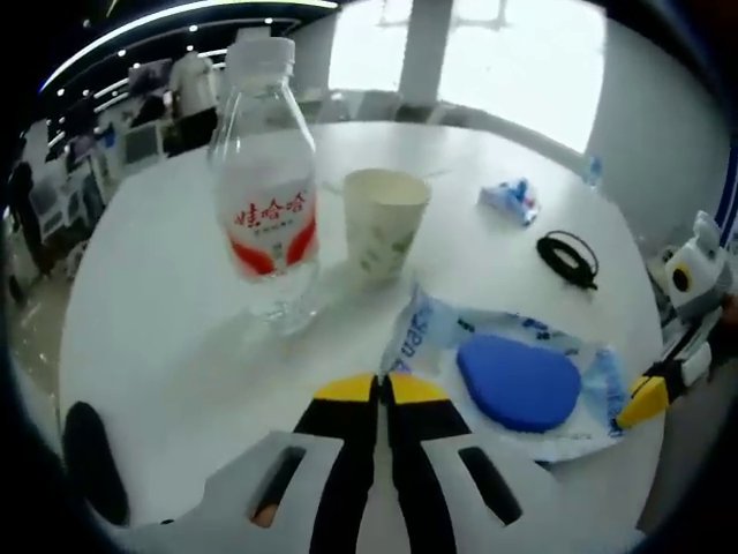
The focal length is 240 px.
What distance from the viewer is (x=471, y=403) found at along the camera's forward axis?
0.13m

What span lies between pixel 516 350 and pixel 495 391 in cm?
4.1

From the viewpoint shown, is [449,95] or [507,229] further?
[449,95]

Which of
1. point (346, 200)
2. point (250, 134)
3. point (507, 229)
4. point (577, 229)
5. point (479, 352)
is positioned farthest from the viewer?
point (577, 229)

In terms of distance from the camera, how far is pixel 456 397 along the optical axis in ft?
0.43

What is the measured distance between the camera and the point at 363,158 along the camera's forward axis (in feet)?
1.57

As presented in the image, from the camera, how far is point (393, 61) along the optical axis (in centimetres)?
237.8

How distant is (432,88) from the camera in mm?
2204

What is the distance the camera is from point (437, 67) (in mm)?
2012

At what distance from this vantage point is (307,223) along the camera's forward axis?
0.381ft

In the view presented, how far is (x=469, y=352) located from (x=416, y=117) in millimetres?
2672

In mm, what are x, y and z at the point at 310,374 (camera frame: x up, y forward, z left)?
(-66, 142, 44)

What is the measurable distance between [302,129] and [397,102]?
2567mm

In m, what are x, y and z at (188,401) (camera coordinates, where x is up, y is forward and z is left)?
(-0.085, 0.106, 0.125)

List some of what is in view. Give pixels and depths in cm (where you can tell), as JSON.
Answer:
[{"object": "white bench", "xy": [172, 312], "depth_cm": 15.1}, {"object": "paper cup", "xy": [385, 223], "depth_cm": 16.5}, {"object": "blue-and-white packet", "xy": [519, 375], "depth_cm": 13.6}, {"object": "black cable", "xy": [567, 256]}]

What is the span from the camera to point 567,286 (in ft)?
0.80

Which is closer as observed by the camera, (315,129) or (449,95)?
(315,129)

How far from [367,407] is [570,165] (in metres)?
2.52
